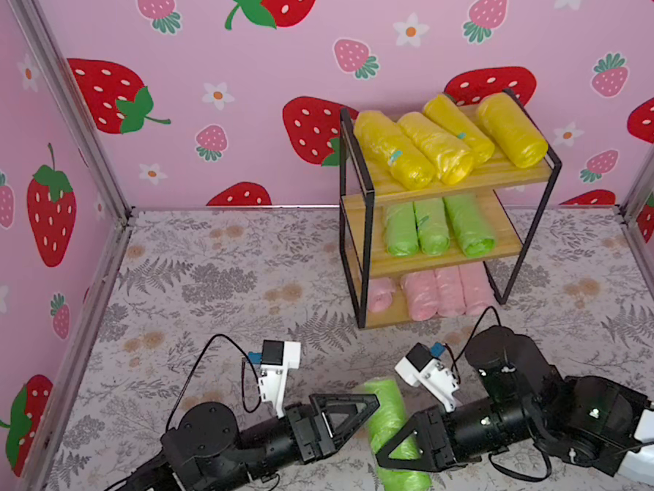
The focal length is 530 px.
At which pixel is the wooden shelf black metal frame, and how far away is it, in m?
(441, 253), 0.914 m
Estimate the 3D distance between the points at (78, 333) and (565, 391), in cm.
93.4
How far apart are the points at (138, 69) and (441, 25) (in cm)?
57.0
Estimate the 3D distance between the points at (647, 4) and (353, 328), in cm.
76.7
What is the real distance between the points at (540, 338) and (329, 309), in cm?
40.8
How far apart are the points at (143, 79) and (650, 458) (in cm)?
100.0
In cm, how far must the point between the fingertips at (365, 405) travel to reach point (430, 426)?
8.6
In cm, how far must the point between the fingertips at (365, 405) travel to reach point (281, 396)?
10.6
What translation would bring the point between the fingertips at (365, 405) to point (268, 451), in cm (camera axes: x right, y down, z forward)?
-10.8, 3.2, -6.5
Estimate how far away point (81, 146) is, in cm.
108.6
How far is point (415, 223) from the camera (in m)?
0.934
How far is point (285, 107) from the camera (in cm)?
107.8
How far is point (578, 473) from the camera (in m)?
0.863
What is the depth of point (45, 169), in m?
0.977
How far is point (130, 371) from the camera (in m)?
0.978
